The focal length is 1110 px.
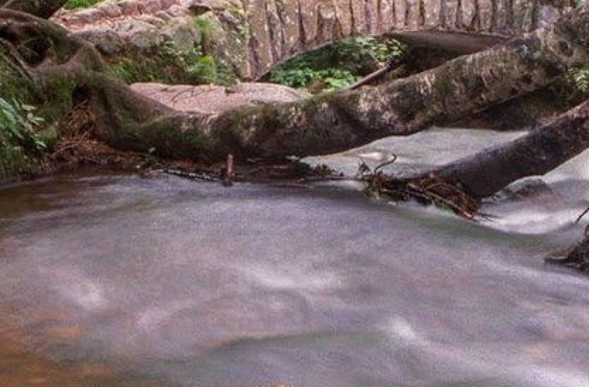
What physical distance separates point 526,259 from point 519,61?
1375mm

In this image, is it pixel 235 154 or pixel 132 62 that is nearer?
pixel 235 154

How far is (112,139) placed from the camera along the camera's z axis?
350 inches

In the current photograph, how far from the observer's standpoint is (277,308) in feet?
18.4

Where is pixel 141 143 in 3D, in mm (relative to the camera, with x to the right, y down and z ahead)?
(-1214, -396, 8827)

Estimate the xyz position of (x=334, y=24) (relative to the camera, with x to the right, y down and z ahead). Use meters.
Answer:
(0.45, -1.94, 12.96)

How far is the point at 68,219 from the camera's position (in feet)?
23.6

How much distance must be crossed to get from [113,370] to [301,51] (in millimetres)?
8665

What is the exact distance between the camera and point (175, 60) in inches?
423

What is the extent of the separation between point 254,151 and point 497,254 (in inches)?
95.1

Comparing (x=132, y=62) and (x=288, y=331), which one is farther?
(x=132, y=62)

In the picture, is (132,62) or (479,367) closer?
(479,367)

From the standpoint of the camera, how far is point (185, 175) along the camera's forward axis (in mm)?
8653

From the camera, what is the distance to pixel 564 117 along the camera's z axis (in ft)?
24.8

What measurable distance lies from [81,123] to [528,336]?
191 inches

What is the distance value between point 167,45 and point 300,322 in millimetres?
5859

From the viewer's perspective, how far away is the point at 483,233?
7.37 m

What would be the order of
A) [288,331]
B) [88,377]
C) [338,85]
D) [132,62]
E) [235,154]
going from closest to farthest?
[88,377] → [288,331] → [235,154] → [132,62] → [338,85]

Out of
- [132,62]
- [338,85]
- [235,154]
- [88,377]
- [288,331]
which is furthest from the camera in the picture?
[338,85]

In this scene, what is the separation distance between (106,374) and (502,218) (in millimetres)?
4275

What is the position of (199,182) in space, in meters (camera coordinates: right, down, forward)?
(-0.73, -0.08, 8.54)

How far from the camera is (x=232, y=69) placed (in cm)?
1147

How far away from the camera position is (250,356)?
4813mm
